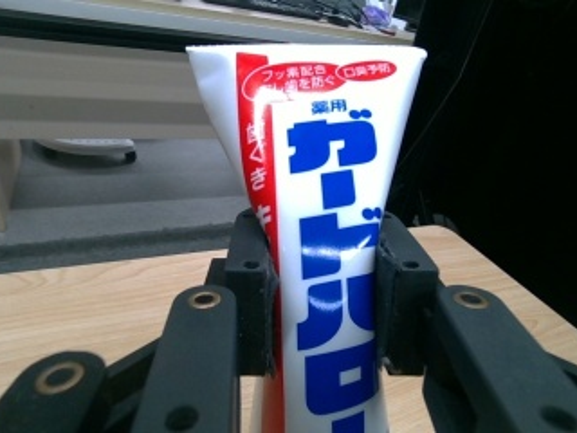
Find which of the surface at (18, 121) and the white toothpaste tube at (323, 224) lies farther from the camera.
The surface at (18, 121)

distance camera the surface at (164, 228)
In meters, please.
Approximately 1.318 meters

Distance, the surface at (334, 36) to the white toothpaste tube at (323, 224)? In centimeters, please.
Approximately 132.1 centimeters

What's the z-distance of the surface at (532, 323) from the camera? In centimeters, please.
Approximately 41.6 centimeters

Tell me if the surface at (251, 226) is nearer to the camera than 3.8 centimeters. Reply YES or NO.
NO

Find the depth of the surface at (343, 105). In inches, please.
Approximately 3.3 inches

